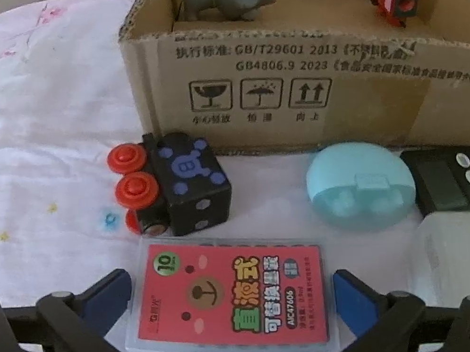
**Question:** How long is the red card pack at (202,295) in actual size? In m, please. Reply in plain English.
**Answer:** Somewhere around 0.080 metres.

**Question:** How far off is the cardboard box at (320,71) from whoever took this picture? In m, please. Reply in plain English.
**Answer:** 0.154 metres.

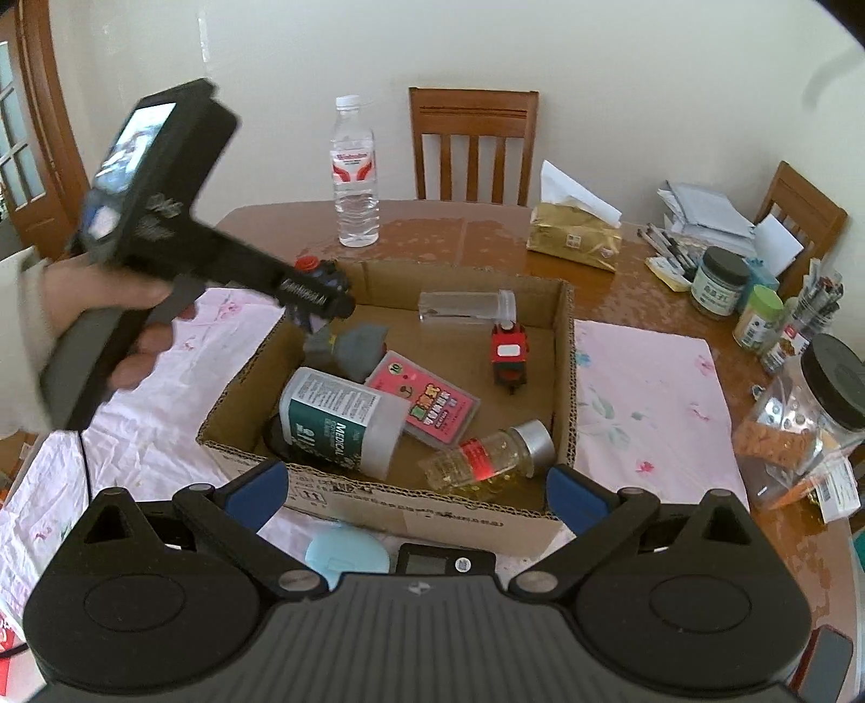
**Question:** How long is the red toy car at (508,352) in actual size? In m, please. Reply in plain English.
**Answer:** Somewhere around 0.054 metres.

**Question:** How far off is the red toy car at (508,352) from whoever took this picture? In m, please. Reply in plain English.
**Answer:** 0.319 metres.

